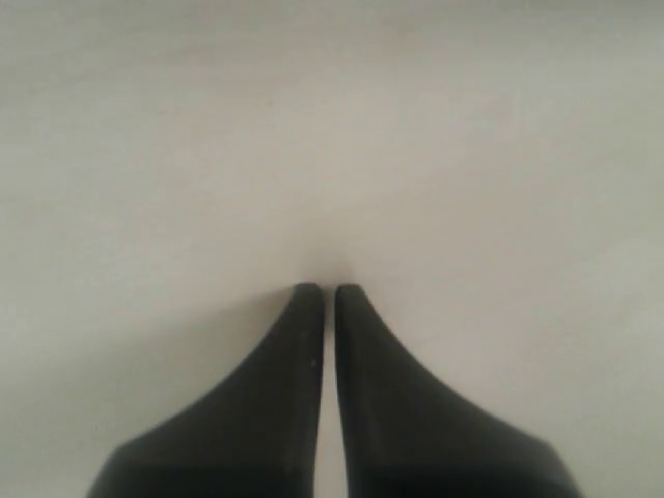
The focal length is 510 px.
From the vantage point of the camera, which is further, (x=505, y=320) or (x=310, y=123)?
(x=505, y=320)

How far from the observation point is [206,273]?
11.8 cm

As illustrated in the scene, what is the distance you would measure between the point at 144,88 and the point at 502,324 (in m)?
0.11

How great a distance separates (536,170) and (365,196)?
4.2 cm

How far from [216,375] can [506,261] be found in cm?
8.0

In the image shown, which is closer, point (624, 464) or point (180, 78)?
point (180, 78)

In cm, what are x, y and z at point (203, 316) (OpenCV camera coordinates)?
(-3.0, 2.2, 12.3)

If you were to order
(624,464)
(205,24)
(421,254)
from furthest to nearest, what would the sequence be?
(624,464) → (421,254) → (205,24)

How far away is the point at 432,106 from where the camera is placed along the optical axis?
0.368 feet

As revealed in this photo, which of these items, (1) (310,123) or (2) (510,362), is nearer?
(1) (310,123)

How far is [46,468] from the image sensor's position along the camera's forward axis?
0.13 m

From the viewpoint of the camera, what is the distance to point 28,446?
127 millimetres

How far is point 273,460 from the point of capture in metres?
0.06

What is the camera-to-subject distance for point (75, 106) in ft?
0.33

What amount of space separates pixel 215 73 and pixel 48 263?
5.4 centimetres

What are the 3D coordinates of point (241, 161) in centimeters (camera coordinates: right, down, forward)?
(-1.9, -1.4, 10.9)

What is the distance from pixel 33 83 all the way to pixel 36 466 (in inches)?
3.72

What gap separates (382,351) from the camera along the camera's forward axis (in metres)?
0.09

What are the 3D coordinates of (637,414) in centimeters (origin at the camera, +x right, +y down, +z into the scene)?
(10.0, 6.1, 16.7)

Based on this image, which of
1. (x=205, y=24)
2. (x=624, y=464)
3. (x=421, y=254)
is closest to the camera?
(x=205, y=24)

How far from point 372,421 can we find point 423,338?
75mm

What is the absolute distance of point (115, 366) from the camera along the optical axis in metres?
0.12

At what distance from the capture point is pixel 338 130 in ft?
0.36
